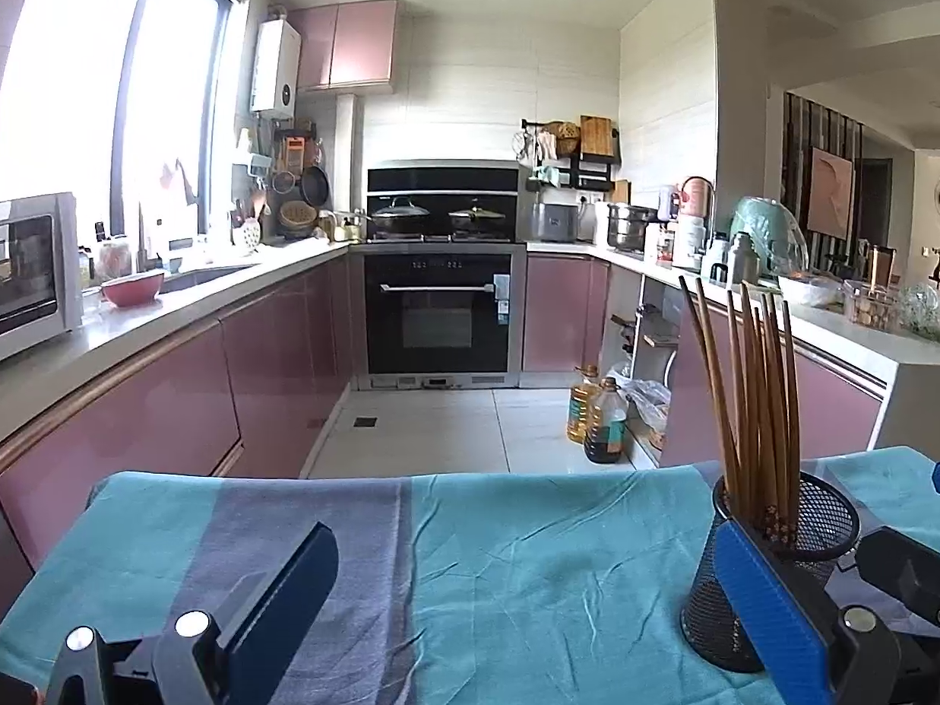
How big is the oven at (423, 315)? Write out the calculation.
Real size ≈ 83.7 cm
Opposite edges: (355, 315), (522, 315)
Apparent size = 522 - 355 = 167 px
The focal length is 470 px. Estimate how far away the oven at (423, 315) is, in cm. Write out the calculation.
Distance from the camera = focal length · real size / apparent size = 470 · 83.7 / 167 = 235.6 cm
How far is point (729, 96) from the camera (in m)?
1.452
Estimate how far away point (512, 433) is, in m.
2.018
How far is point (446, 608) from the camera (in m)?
0.260
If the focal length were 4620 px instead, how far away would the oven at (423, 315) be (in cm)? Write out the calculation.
Distance from the camera = focal length · real size / apparent size = 4620 · 83.7 / 167 = 2315.5 cm
